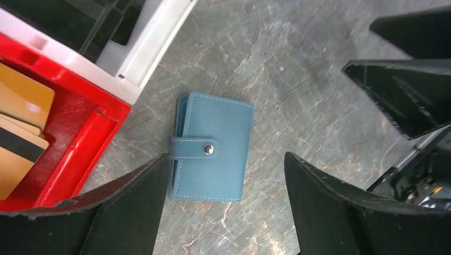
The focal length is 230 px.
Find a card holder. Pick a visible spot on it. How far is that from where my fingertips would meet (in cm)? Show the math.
Where the fingertips would meet: pixel (226, 157), depth ≈ 14.9 cm
Card holder: pixel (213, 122), depth ≈ 22.5 cm
Forward = object depth − fingertip depth = 22.5 − 14.9 = 7.6 cm
Right of the fingertips ≈ -1.3 cm
Down from the fingertips ≈ -2.4 cm
Straight-line distance = √(forward² + right² + down²) = √(7.6² + (-1.3)² + (-2.4)²) = 8.1 cm
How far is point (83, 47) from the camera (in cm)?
18.7
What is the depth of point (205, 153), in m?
0.220
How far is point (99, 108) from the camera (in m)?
0.163
